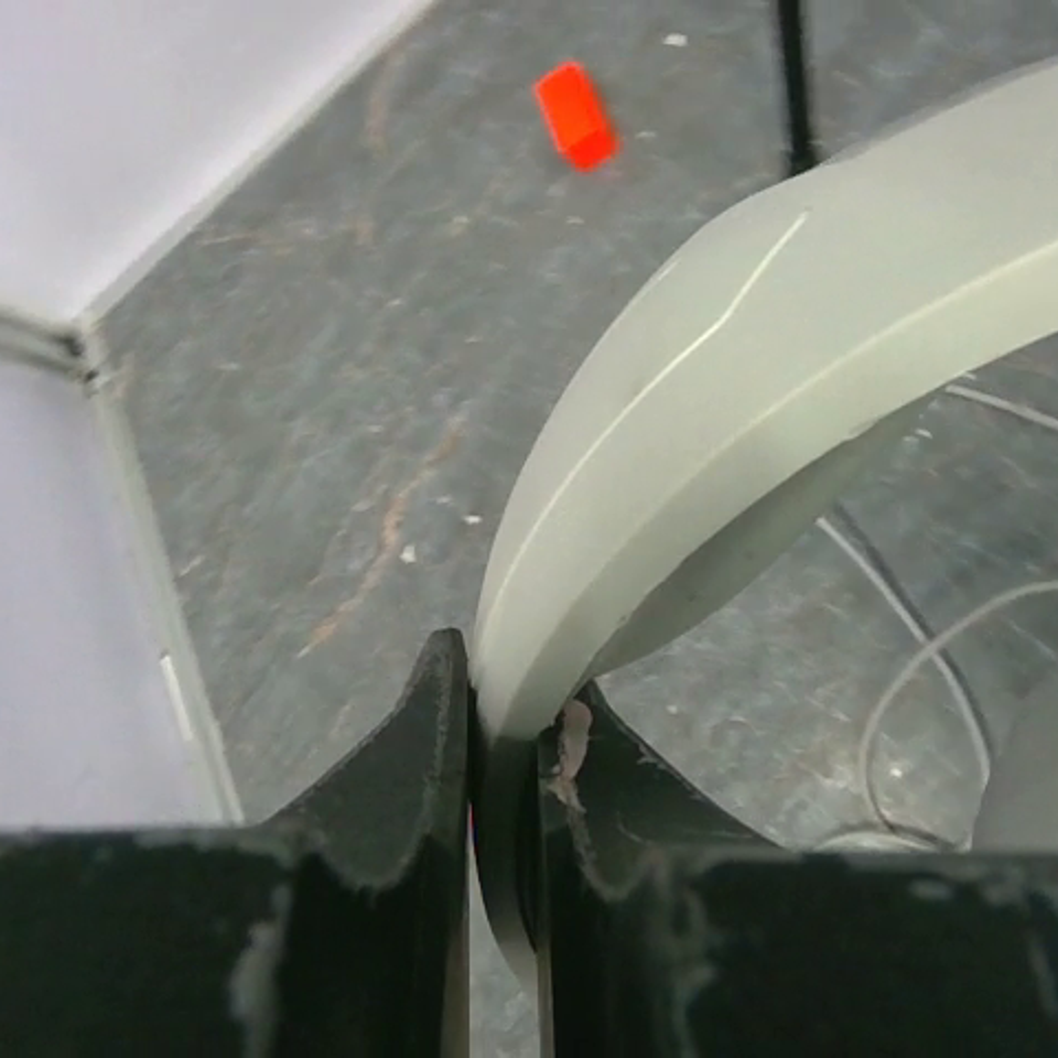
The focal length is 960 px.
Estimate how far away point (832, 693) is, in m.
0.44
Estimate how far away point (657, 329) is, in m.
0.10
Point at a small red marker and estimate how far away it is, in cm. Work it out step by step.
Pixel: (565, 93)
Edges: (552, 71), (598, 164)
Apparent span = sqrt((598 - 552)^2 + (164 - 71)^2) = 104 px
Actual span: about 5.7 cm
Distance from the camera = focal length * actual span / apparent span = 960 * 5.7 / 104 = 52.6 cm
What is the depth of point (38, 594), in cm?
66.5
